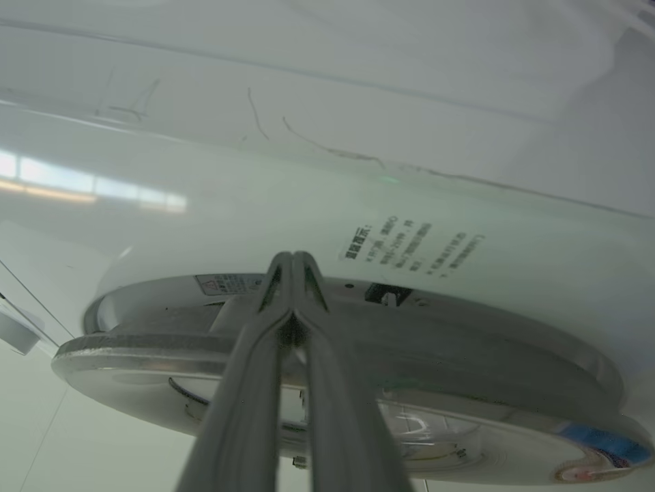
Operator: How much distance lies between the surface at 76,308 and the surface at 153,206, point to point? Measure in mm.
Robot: Around 153 mm.
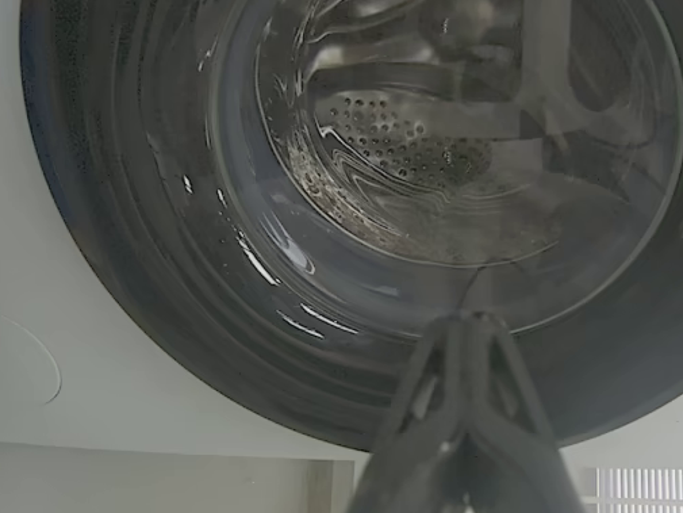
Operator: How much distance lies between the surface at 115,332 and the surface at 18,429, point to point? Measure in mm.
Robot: Around 189 mm.
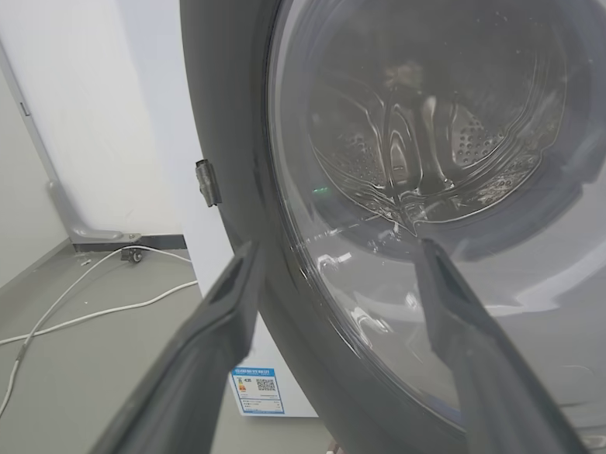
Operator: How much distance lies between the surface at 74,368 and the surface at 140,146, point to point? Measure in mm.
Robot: Around 571 mm.
